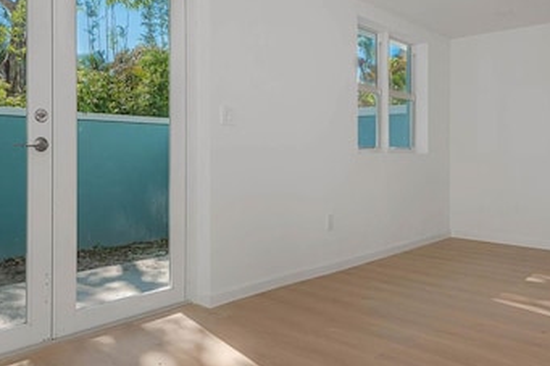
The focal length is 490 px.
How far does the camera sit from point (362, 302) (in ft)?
11.5

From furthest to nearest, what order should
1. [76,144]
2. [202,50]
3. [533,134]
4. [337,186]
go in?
[533,134] > [337,186] > [202,50] > [76,144]

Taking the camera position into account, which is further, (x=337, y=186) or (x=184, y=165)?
(x=337, y=186)

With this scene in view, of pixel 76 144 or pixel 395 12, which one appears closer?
pixel 76 144

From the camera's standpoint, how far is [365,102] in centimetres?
493

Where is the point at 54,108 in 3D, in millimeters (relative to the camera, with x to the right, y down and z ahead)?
(-1194, -403, 2555)

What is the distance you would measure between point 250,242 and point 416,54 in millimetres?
3441

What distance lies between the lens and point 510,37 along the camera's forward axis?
5669 millimetres

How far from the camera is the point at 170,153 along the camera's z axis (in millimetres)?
3209

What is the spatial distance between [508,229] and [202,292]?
4042 mm

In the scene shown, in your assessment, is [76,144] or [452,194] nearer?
[76,144]

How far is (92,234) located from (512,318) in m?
2.62

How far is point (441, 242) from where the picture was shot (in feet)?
19.2

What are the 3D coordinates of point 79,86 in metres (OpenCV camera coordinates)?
(-1.10, -0.55, 2.67)

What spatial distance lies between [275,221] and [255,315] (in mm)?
814

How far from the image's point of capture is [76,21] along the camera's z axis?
2.63m

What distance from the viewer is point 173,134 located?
320 centimetres

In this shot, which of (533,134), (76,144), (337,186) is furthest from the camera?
(533,134)

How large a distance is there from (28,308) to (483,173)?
517 centimetres

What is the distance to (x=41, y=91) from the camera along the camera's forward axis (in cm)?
249

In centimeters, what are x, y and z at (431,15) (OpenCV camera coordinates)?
(162, -176, 512)

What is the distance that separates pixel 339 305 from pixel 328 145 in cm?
142

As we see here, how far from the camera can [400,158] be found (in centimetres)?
530
